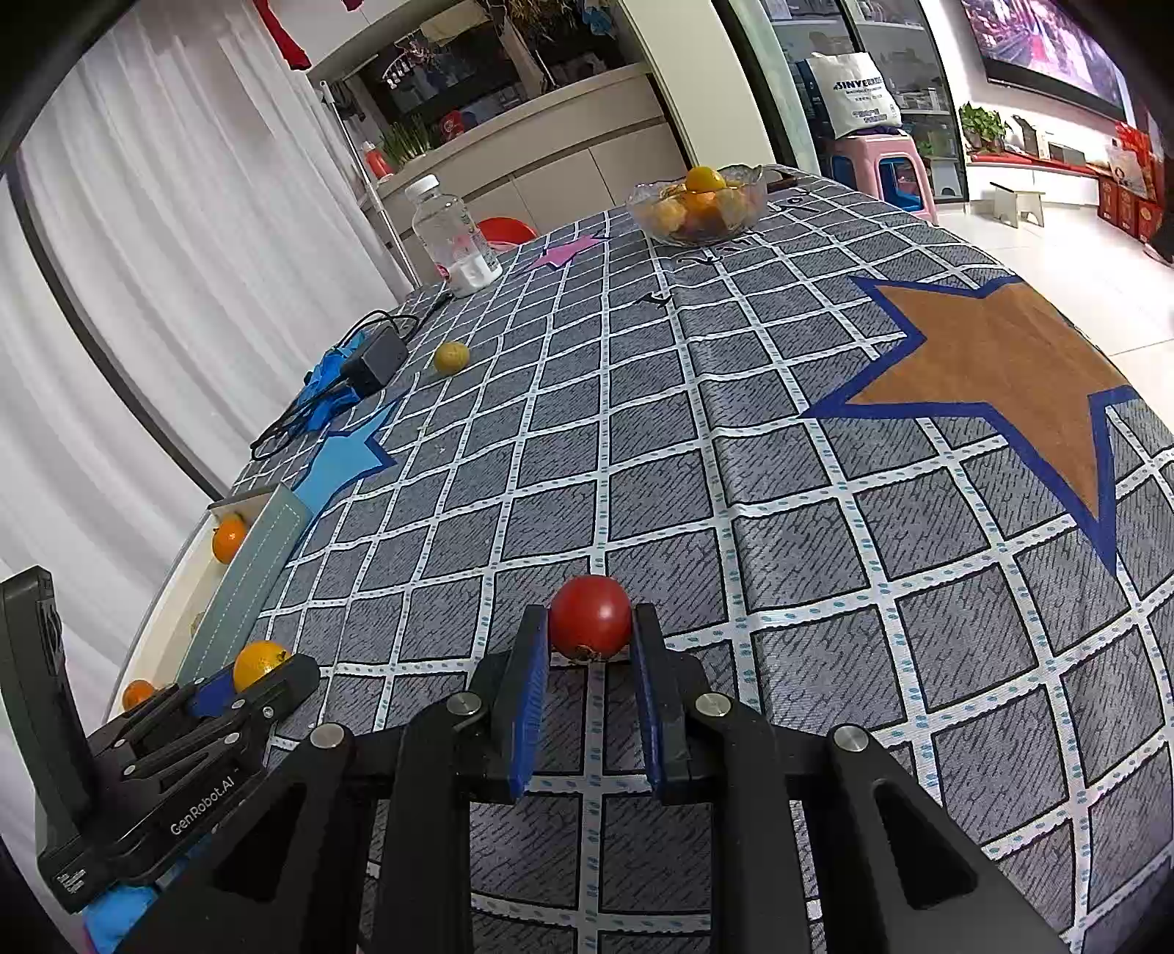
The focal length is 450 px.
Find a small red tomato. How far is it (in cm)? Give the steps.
Location: (588, 627)
Edges: (589, 575), (589, 661)
Size in the image = 661 - 575 = 86 px
Real size ≈ 2.2 cm
Distance from the camera = focal length · real size / size in the image = 450 · 2.2 / 86 = 11.5 cm
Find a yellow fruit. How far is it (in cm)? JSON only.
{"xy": [450, 359], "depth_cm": 31.4}
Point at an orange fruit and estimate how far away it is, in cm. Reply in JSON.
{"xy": [230, 534], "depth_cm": 27.6}
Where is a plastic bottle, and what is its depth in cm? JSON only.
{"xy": [462, 256], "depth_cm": 46.0}
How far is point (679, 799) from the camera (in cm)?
6.2
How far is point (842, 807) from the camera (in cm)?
4.8
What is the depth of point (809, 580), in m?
0.12
